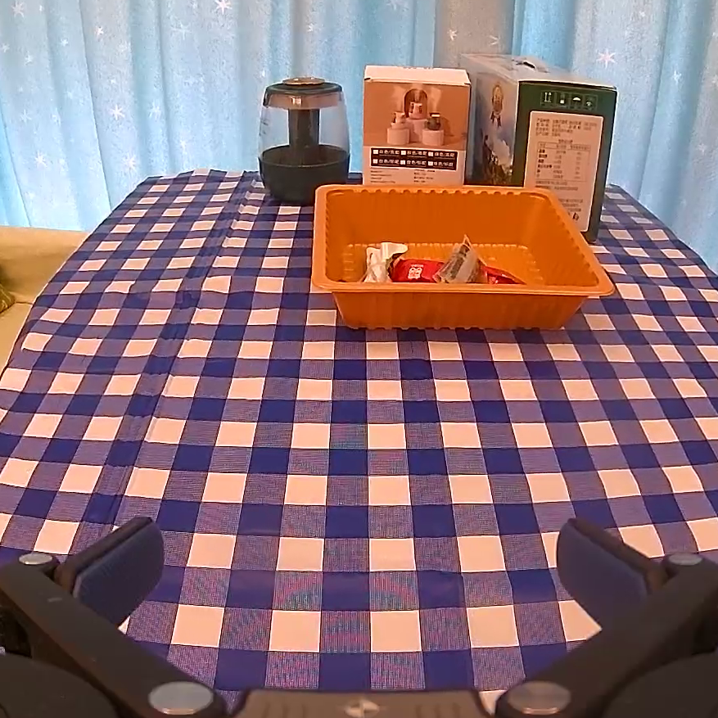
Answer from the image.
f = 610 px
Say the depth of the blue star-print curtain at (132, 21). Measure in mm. approximately 983 millimeters
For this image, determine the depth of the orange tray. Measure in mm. approximately 550 millimeters
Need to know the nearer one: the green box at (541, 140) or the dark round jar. the green box
